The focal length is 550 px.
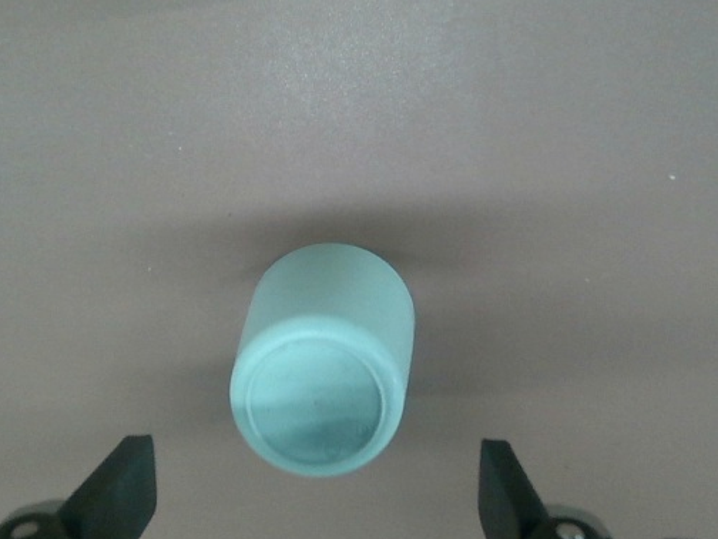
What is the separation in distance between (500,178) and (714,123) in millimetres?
94

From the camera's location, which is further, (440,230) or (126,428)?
(126,428)

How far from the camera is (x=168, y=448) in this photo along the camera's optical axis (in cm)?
27.3

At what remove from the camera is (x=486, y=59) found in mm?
230

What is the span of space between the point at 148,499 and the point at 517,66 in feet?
0.686

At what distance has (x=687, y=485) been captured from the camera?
0.893 feet

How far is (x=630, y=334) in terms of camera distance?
25.5cm

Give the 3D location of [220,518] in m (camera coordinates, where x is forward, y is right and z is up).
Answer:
(0.281, -0.070, -0.125)

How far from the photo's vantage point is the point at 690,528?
0.277 m

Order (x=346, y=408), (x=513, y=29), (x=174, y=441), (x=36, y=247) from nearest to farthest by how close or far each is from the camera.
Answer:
(x=346, y=408) → (x=513, y=29) → (x=36, y=247) → (x=174, y=441)

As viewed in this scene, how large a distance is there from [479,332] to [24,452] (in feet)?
0.757

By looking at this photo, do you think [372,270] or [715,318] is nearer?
[372,270]

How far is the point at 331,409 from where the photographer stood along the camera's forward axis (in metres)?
0.177

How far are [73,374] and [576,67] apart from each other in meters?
0.269

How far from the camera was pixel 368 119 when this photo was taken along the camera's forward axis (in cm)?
23.6

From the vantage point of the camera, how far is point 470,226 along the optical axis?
0.806 feet

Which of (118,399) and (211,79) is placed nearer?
(211,79)

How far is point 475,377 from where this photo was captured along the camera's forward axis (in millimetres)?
261

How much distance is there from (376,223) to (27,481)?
0.716 ft

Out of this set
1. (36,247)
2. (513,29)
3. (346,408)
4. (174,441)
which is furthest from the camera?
(174,441)

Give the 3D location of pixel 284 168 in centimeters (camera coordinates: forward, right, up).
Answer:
(24.2, -3.3, 4.4)

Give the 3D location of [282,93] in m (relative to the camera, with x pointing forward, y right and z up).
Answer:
(0.234, -0.033, 0.076)

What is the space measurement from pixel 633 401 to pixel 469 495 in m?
0.091
